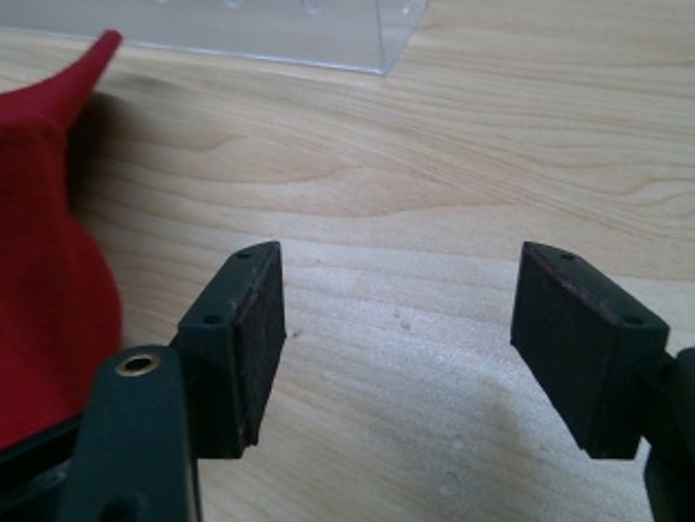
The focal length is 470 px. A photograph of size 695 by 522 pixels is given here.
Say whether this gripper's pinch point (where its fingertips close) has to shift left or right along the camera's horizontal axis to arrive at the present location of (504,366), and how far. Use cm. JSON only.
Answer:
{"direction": "right", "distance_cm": 3.0}

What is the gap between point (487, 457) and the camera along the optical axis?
11.4 centimetres

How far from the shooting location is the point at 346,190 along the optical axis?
0.17m

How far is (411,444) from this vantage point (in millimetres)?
118

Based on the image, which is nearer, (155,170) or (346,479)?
(346,479)

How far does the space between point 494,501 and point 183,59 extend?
23.1 centimetres

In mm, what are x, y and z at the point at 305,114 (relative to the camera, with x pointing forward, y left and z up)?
(198, 18, 61)

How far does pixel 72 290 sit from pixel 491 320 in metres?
0.12

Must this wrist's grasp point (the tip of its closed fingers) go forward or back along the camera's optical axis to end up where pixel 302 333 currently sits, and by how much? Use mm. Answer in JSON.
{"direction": "forward", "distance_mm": 29}

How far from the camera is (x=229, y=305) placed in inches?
2.99

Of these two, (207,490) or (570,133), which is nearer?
(207,490)

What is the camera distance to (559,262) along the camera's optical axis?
90mm

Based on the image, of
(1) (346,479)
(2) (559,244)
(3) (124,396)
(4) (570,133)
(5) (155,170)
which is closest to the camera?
(3) (124,396)

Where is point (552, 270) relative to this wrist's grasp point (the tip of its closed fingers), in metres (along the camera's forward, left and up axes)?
(-0.025, -0.026, 0.005)

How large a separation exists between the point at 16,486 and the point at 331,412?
0.07 metres

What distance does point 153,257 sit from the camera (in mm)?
166

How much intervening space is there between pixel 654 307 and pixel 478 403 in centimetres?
5.7

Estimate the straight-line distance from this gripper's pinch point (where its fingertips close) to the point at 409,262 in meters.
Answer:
0.04

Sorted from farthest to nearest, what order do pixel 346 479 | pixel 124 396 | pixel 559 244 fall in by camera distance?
pixel 559 244, pixel 346 479, pixel 124 396

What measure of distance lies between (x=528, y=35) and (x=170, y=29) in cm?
16.9

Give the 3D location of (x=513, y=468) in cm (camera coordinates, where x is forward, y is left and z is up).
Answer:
(11.2, -4.0, -5.0)

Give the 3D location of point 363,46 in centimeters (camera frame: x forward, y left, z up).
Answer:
(19.8, -0.7, 9.0)

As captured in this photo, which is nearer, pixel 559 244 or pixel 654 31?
pixel 559 244

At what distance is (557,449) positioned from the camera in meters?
0.11

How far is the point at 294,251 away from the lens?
159 mm

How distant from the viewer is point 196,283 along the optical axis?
157mm
